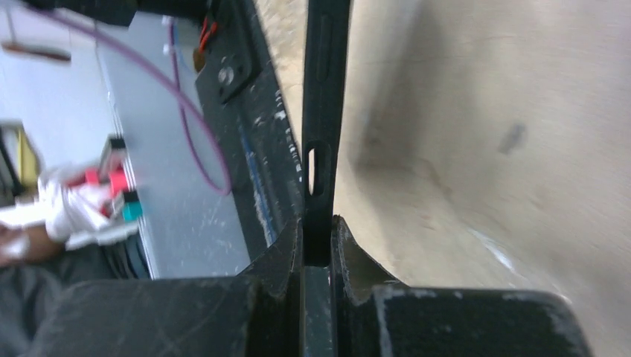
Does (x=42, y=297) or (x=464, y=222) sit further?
(x=42, y=297)

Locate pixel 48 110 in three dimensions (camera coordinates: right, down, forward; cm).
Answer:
(-170.3, -45.3, 199.1)

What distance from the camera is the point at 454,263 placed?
0.164m

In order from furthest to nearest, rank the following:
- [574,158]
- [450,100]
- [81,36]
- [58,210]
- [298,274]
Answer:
[58,210]
[81,36]
[450,100]
[574,158]
[298,274]

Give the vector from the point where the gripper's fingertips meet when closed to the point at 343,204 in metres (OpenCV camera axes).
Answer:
(0.017, -0.011, 0.069)

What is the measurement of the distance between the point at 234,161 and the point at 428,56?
21.0 centimetres

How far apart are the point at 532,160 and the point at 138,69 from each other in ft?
1.759

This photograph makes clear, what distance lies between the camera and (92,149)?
2084 mm

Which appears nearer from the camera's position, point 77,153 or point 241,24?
point 241,24

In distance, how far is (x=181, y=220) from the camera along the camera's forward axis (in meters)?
0.456

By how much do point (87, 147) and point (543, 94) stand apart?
252.7cm

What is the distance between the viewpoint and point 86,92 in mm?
2123

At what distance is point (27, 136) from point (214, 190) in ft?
7.515

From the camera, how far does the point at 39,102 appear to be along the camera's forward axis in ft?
6.486

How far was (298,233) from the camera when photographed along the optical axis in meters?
0.122

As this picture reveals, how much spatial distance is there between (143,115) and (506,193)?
21.08 inches

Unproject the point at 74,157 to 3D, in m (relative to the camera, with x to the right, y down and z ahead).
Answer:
(-1.568, -0.163, 2.023)

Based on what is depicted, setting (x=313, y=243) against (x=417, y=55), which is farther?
(x=417, y=55)

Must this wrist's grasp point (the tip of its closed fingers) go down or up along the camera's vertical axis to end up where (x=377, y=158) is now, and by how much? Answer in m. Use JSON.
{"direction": "up", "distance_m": 0.040}

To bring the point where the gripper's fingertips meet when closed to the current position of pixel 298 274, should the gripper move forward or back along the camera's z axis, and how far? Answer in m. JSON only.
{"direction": "back", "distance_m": 0.059}

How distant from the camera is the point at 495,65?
134 mm

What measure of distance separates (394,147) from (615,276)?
0.346 ft

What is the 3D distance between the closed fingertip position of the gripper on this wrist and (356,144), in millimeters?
75

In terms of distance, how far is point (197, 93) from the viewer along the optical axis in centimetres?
34.7

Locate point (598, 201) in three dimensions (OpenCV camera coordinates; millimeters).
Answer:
(101, 7, 117)

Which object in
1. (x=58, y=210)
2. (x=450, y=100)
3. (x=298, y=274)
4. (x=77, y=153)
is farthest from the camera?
(x=77, y=153)

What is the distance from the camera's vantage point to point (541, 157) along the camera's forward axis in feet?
0.418
